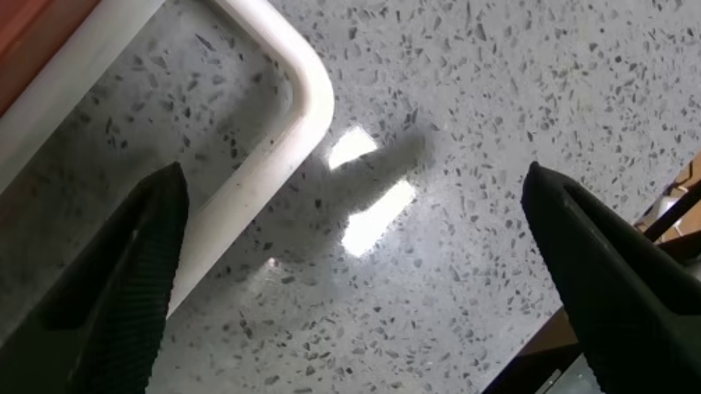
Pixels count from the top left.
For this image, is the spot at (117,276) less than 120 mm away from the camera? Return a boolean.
true
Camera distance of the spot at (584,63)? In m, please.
I'd say 0.172 m.
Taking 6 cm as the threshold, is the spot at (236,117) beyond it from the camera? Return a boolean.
true
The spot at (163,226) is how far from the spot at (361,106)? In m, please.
Somewhere around 0.075 m.
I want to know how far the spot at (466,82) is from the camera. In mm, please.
158 mm or so.
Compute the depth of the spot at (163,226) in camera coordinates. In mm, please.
The camera is 103 mm from the spot at (163,226).
